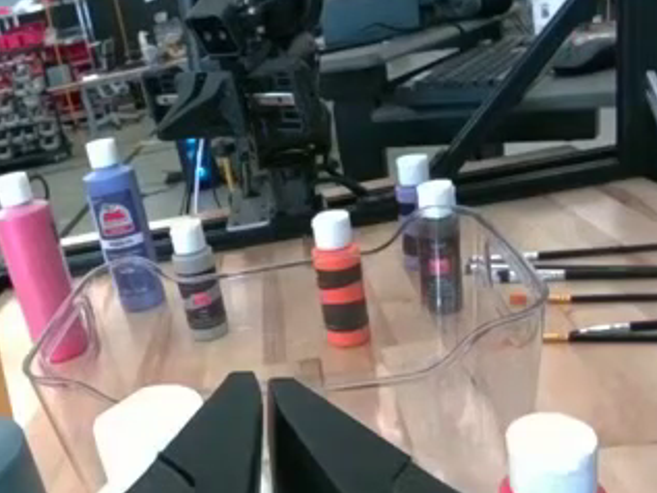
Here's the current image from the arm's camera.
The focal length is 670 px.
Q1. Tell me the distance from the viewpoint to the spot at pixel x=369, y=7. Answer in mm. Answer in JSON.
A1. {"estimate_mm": 1251}

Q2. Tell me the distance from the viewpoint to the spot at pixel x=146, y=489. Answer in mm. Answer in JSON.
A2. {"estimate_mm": 65}

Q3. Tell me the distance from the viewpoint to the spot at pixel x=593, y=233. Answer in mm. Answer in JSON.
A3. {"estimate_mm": 659}

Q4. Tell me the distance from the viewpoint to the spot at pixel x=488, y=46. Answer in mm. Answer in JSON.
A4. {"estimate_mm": 1190}

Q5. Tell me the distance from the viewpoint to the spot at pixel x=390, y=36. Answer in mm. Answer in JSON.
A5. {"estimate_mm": 1269}

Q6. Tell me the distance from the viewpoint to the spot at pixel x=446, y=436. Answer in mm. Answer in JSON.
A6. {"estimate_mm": 316}

